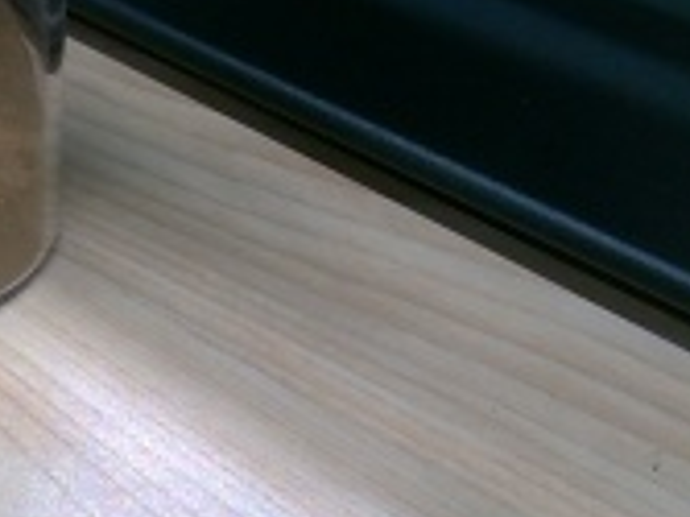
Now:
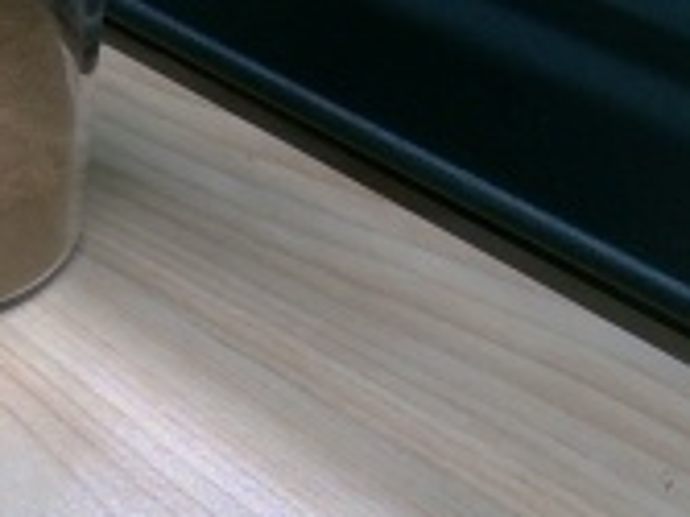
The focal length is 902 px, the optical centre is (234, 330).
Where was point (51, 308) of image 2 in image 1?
[28, 310]
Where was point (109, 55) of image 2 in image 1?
[80, 53]
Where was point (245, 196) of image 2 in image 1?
[224, 191]
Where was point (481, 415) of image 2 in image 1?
[464, 403]
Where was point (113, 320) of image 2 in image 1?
[91, 320]
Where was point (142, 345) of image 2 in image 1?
[120, 344]
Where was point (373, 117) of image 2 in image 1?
[351, 107]
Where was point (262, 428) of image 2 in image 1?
[242, 423]
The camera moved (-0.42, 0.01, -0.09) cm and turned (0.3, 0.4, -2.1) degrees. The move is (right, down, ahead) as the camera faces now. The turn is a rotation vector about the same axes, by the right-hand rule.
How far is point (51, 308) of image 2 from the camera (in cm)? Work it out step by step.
Match in image 1: (28, 310)
Lens distortion: small
Without the rotation = (28, 310) rotated by (-0.3, -0.4, 2.1) degrees = (22, 307)
Parallax in x = 22 - 51 = -29 px
Pixels from centre = 22 - 234 = -212 px
Depth = (focal length * move right - pixels from centre * move ahead) / parallax = (902 * (-0.42) - (-212) * (-0.09)) / (-29) = (-378.84 - 19.08) / (-29) = -397.92 / (-29) = 13.7 cm
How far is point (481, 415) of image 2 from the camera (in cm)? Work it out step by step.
Match in image 1: (464, 403)
Lens distortion: small
Without the rotation = (464, 403) rotated by (-0.3, -0.4, 2.1) degrees = (455, 416)
Parallax in x = 455 - 481 = -26 px
Pixels from centre = 455 - 234 = 221 px
Depth = (focal length * move right - pixels from centre * move ahead) / parallax = (902 * (-0.42) - 221 * (-0.09)) / (-26) = (-378.84 - (-19.89)) / (-26) = -358.95 / (-26) = 13.8 cm
